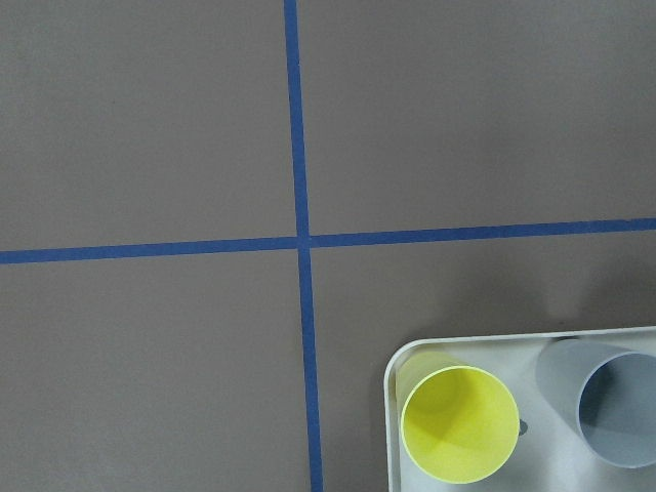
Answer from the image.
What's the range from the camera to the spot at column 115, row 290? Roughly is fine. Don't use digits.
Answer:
Thirty-eight centimetres.
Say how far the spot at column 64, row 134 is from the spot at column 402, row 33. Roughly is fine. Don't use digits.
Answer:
Twenty-eight centimetres.
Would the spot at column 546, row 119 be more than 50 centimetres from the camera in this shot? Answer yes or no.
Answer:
No.
